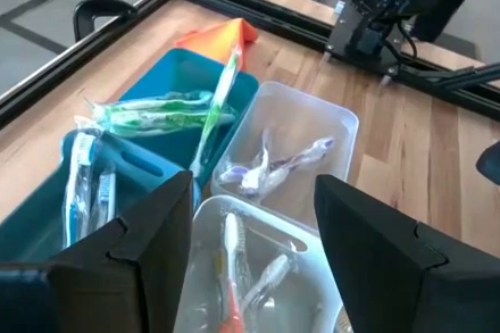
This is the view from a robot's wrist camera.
Gripper-view vertical move to the toothbrush at column 276, row 271:
down
jaw tip to the orange cloth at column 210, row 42 distance:
440 mm
end effector tip to the teal bin at column 185, row 72 distance:
405 mm
the toothbrush at column 276, row 271 forward distance from tips along the tool axis:
161 mm
